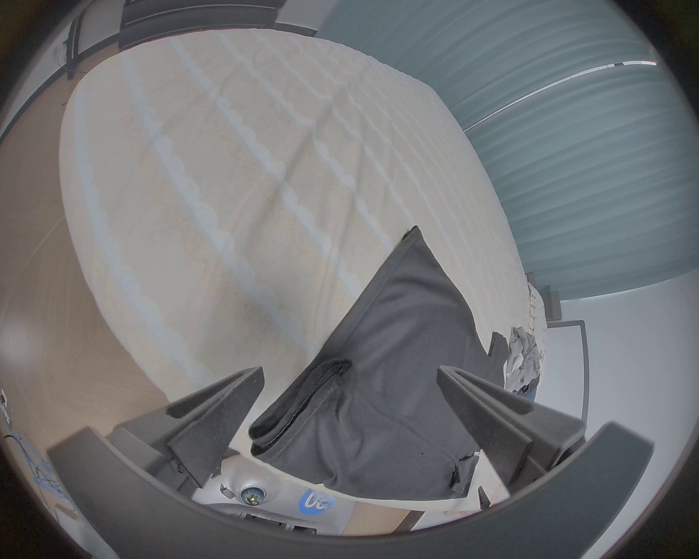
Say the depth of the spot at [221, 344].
It's about 11.8 centimetres away.
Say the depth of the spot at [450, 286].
It's about 27.7 centimetres away.
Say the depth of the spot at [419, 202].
It's about 29.3 centimetres away.
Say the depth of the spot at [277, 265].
It's about 15.1 centimetres away.
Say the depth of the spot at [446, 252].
It's about 31.9 centimetres away.
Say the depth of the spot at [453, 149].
It's about 52.4 centimetres away.
